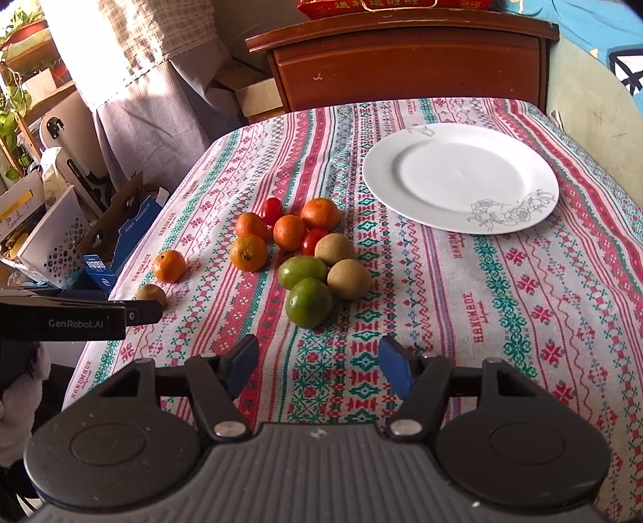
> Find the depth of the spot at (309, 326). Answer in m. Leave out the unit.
0.184
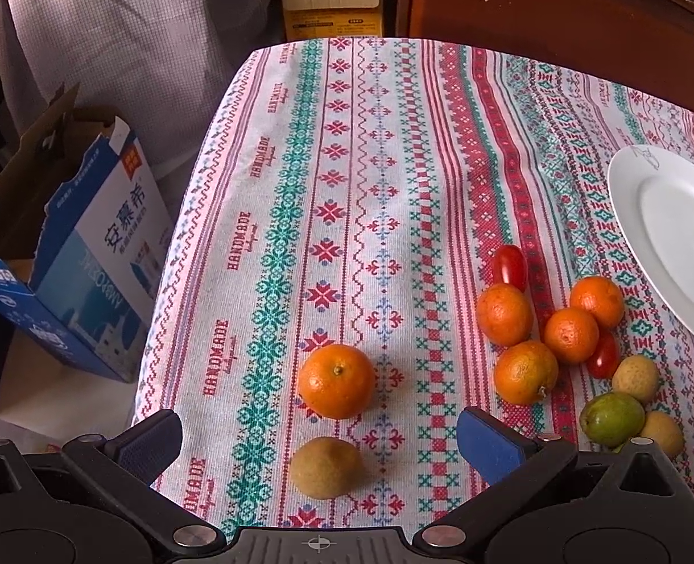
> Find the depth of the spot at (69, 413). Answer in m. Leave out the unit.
0.480
